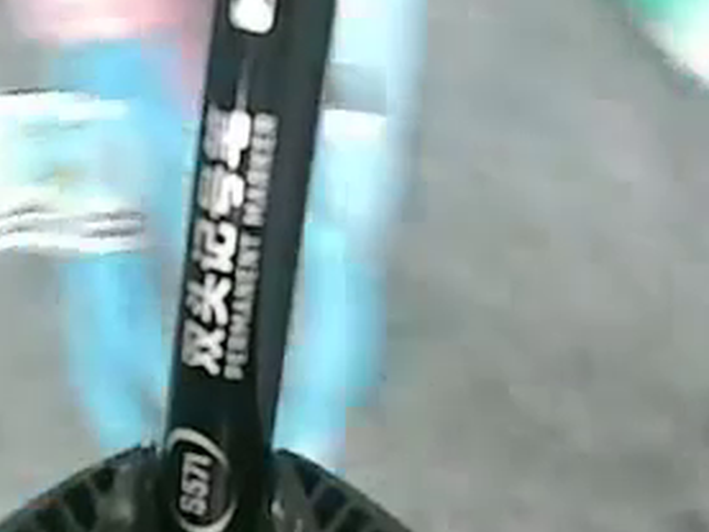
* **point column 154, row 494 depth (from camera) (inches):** 5.0
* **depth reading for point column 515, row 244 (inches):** 8.9
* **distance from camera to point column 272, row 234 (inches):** 4.5
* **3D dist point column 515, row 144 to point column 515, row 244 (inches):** 0.8
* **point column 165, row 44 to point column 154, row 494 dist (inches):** 4.2
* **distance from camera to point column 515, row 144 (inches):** 8.8
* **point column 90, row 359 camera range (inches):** 8.3
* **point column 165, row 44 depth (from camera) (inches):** 8.2
